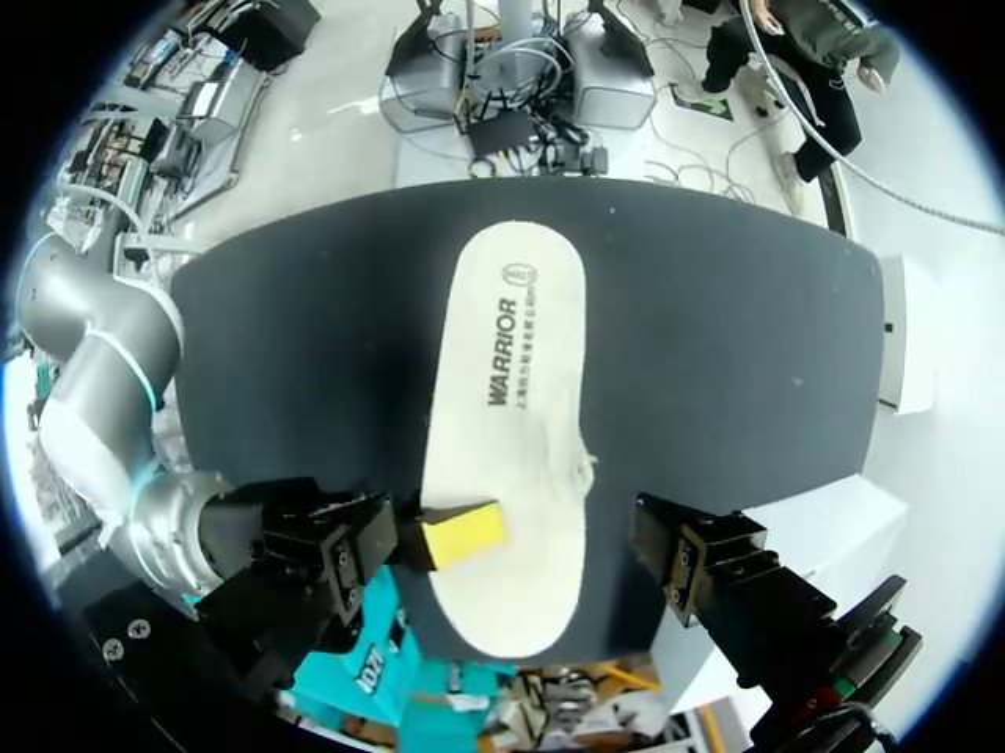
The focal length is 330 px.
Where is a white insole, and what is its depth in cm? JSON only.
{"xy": [504, 424], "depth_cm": 15.3}
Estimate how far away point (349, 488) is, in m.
0.349
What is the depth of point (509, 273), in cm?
15.4
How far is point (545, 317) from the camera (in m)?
0.154
